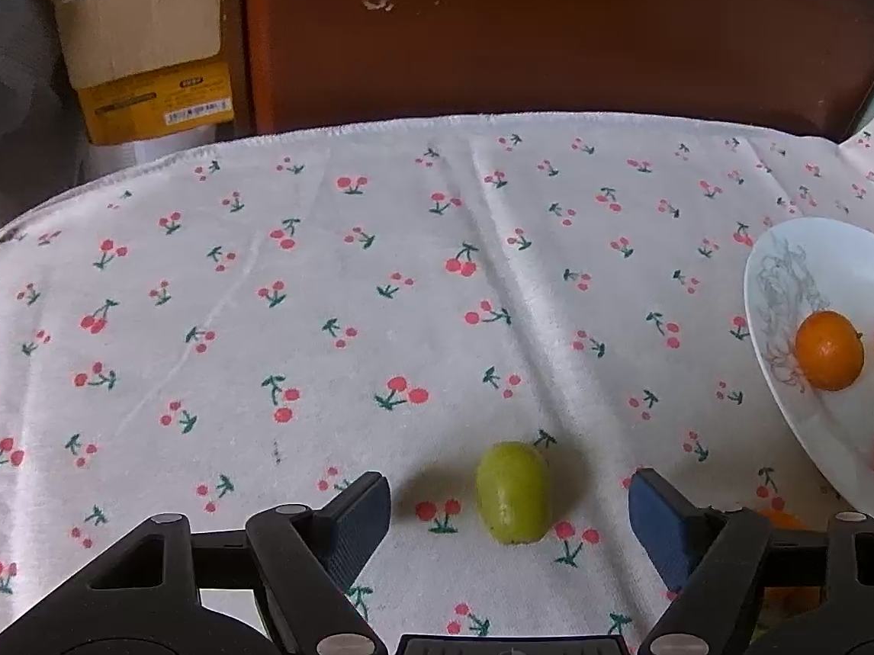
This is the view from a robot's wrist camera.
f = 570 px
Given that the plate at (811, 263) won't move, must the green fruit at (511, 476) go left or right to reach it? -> right
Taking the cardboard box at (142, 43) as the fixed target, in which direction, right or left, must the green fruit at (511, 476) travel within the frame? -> left
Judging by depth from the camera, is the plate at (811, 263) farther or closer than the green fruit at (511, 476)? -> farther
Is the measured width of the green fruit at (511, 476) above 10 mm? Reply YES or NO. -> YES
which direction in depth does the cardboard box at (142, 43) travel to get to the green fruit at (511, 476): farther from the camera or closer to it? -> closer
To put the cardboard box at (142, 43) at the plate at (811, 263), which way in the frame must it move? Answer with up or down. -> down
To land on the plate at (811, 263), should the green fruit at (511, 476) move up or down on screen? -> up
